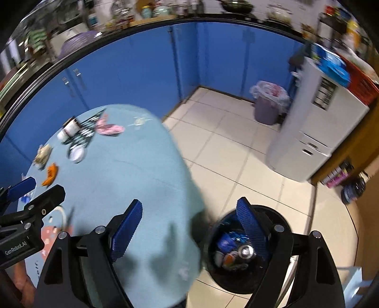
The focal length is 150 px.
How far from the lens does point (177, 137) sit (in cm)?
106.4

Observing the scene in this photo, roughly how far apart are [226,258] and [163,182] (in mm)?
410

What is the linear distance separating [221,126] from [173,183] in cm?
99.1

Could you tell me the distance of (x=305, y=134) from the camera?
541 millimetres

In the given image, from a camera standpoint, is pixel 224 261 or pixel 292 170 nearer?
pixel 224 261

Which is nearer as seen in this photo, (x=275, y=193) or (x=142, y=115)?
(x=142, y=115)

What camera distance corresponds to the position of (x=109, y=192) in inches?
7.99

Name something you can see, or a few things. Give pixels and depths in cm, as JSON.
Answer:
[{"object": "white liner", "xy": [275, 92], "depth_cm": 91.2}, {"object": "black bin", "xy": [279, 216], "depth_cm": 29.0}, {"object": "blue foil bag", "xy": [234, 236], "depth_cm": 47.4}]

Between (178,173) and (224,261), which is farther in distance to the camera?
(224,261)

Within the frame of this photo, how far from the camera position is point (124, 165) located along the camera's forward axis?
229 mm

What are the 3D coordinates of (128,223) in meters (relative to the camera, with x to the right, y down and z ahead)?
(-0.040, 0.041, 0.083)

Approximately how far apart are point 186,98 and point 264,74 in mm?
763

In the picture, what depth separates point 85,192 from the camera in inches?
8.08

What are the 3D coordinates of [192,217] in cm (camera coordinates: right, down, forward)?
(0.4, 7.7, 18.8)

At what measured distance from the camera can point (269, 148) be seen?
902 mm

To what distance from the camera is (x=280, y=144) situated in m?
0.729

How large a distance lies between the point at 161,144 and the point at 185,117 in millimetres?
994

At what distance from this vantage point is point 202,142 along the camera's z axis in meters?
1.021
